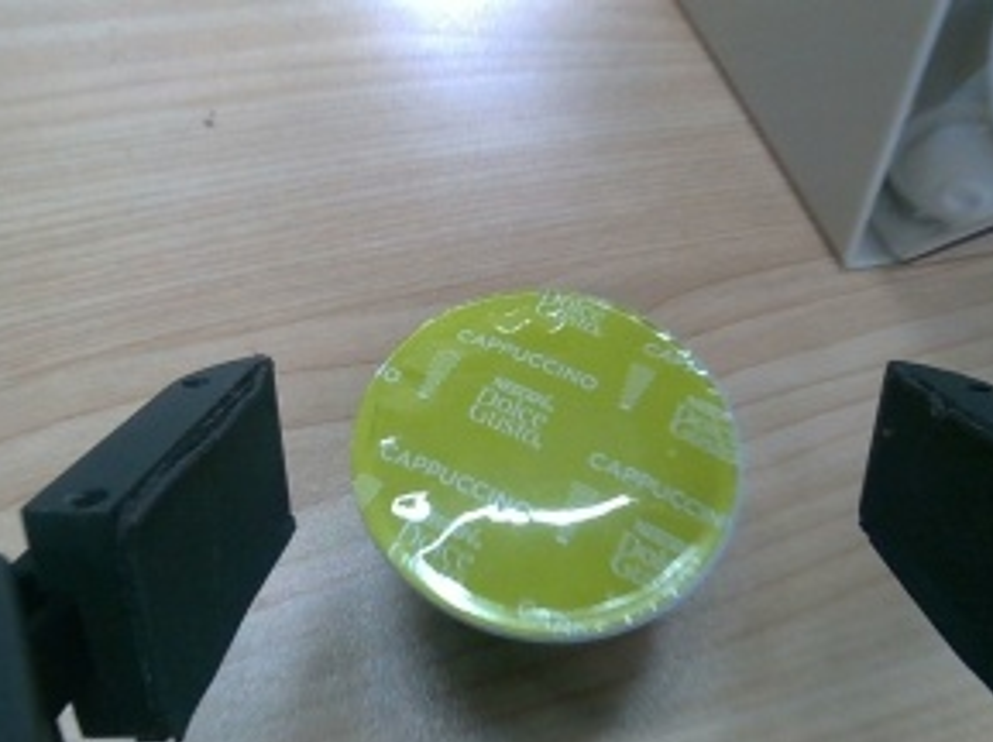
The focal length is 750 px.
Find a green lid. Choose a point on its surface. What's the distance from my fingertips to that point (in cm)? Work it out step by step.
Where the fingertips would meet: at (595, 425), depth ≈ 11.2 cm
Green lid: at (548, 475), depth ≈ 10.0 cm
Forward = object depth - fingertip depth = 10.0 - 11.2 = -1.2 cm
Right of the fingertips ≈ -0.7 cm
Down from the fingertips ≈ 0.6 cm
Distance = √(forward² + right² + down²) = √((-1.2)² + (-0.7)² + 0.6²) = 1.5 cm
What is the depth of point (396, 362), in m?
0.108
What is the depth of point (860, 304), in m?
0.167
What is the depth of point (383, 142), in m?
0.185
